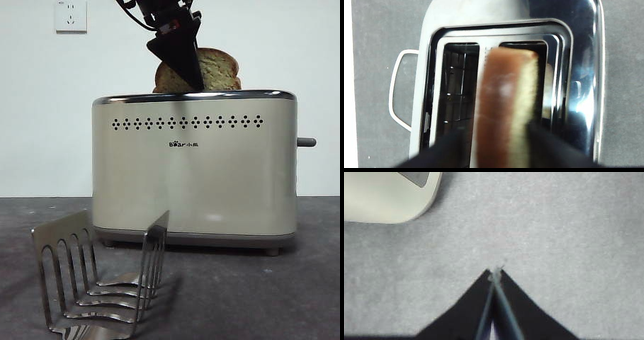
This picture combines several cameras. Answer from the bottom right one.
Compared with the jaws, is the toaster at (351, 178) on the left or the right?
Going by the photo, left.

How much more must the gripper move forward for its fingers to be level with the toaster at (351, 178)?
The toaster at (351, 178): 0.120 metres.

